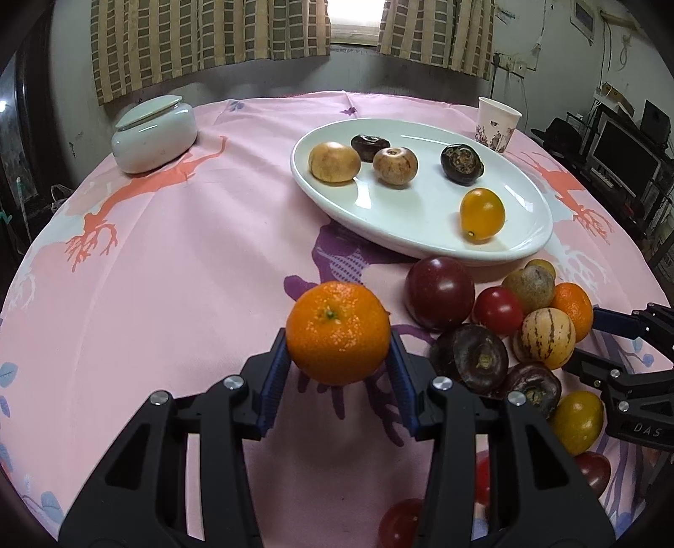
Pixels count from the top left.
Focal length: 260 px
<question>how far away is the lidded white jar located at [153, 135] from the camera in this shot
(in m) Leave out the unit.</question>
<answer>0.236</answer>
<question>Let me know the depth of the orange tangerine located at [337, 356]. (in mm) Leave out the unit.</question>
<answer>91</answer>
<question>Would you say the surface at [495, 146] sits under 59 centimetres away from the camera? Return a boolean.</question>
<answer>True</answer>
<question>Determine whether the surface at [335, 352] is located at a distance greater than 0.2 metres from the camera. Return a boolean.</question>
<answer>False</answer>
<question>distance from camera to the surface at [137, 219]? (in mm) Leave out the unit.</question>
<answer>195</answer>
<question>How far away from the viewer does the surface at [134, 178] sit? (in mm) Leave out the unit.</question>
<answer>255</answer>
